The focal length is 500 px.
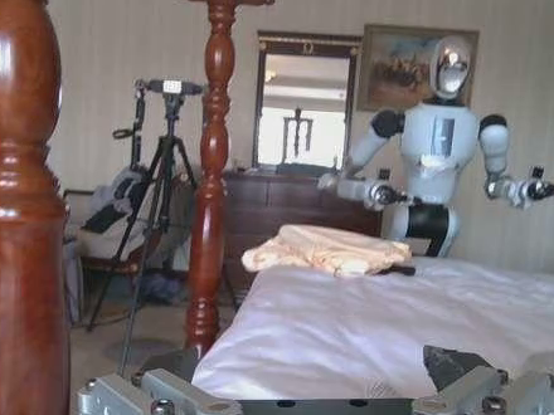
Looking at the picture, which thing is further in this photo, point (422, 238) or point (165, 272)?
point (165, 272)

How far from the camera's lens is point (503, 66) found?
361.0 cm

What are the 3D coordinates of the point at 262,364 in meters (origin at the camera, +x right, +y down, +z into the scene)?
(-0.019, 0.213, 0.659)

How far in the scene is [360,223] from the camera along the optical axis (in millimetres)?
3292

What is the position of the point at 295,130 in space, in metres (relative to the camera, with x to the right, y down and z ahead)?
(0.136, -0.562, 3.698)

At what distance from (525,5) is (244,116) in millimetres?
2149

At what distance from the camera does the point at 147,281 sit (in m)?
3.422

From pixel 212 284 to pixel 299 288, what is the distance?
0.366m

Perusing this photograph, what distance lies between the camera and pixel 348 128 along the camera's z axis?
144.71 inches

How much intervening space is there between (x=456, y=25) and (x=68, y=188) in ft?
10.376

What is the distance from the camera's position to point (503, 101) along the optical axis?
3621mm

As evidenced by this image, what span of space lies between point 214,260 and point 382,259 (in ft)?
1.583

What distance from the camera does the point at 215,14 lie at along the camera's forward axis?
52.74 inches

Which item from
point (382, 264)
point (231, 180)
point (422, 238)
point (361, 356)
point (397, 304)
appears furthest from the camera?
point (231, 180)

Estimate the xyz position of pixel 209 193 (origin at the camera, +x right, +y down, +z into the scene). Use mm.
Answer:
(-185, -37, 1378)

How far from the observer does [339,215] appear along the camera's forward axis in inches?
129.84

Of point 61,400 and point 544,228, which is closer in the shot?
point 61,400

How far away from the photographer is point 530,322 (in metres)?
0.978

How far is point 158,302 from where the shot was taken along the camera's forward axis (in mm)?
3230

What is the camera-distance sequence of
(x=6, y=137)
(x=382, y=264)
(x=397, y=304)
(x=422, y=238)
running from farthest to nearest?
1. (x=422, y=238)
2. (x=382, y=264)
3. (x=397, y=304)
4. (x=6, y=137)

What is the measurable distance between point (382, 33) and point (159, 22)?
1.641 meters

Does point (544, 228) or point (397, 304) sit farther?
point (544, 228)

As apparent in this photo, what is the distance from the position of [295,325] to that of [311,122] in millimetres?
2999
